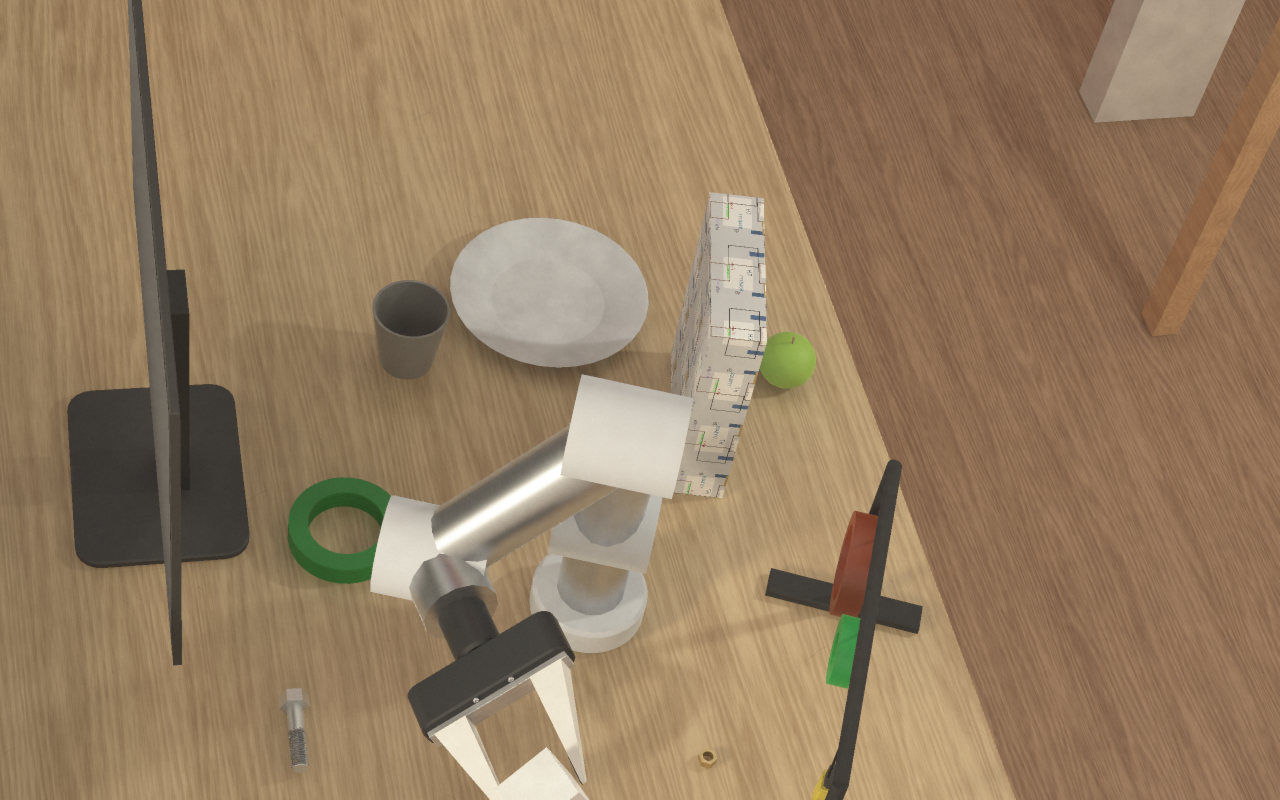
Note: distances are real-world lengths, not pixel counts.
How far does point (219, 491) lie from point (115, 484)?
103mm

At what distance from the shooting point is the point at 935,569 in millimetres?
3307

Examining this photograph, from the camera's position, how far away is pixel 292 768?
7.186 ft

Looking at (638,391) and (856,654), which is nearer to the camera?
(638,391)

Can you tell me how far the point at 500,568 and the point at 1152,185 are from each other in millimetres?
1857

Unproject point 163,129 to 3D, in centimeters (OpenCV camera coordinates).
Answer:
(-54.5, -30.9, 270.1)

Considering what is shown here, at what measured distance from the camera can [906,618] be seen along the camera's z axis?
7.884 feet

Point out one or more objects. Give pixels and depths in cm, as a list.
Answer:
- box (720, 339): 228.5 cm

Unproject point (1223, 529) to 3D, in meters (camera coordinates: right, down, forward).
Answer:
(0.847, 0.188, 3.430)

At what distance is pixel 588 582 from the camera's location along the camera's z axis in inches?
89.80

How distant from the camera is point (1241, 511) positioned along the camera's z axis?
136.07 inches

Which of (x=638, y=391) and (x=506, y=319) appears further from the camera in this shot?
(x=506, y=319)

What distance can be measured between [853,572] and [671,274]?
0.582 m

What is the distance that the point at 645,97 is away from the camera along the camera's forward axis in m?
2.851

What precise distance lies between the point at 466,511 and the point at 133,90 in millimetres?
572

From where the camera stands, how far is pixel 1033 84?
398.7 centimetres

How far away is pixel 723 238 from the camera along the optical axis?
7.757ft
